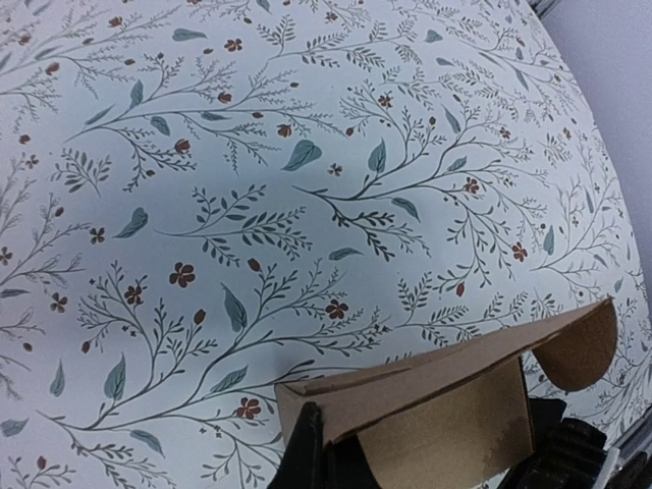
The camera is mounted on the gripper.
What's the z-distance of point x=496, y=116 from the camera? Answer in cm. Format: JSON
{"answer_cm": 31.9}

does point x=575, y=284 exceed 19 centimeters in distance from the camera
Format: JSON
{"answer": true}

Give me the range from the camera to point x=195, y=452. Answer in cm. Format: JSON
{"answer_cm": 18.5}

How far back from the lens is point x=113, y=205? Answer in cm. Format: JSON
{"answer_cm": 21.2}

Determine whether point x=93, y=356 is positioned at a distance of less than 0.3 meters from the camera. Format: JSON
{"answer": true}

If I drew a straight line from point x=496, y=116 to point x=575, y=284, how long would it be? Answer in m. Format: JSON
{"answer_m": 0.195}

